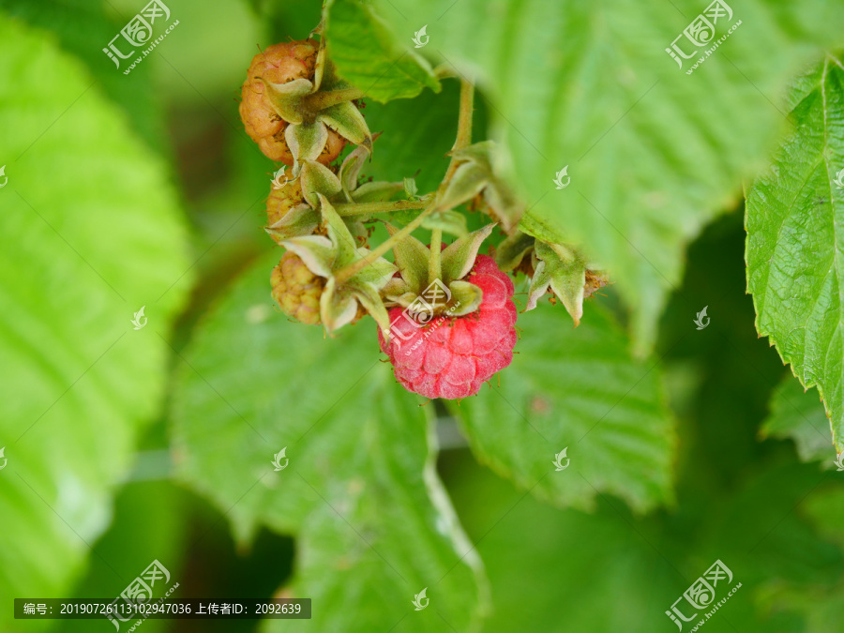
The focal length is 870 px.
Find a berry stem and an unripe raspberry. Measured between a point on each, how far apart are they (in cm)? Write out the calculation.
Berry stem: at (432, 204), depth ≈ 10.5 cm
Unripe raspberry: at (263, 108), depth ≈ 11.8 cm
Difference in the image plane ≈ 2.7 cm
Depth difference = 11.8 - 10.5 = 1.3 cm
Distance = sqrt(difference in the image plane^2 + depth difference^2) = sqrt(2.7^2 + 1.3^2) = 3.0 cm
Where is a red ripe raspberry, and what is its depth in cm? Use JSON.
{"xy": [457, 341], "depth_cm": 11.5}
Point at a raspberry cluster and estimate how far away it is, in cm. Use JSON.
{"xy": [417, 279], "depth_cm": 11.7}
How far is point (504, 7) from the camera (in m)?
0.094
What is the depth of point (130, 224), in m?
0.142
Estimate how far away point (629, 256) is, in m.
0.085
